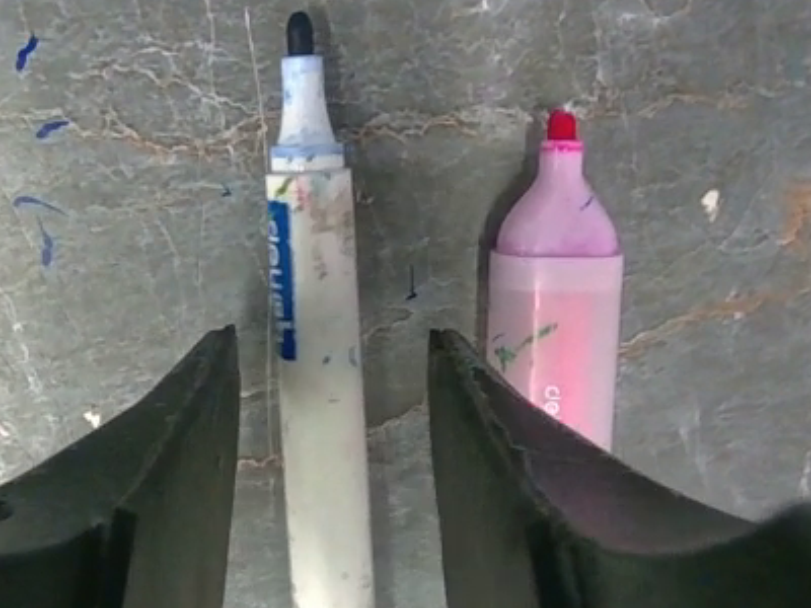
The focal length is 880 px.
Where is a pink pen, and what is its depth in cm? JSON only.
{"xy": [554, 284], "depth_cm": 15.2}
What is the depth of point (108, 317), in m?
0.16
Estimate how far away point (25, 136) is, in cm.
15.4
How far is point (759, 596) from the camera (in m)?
0.04
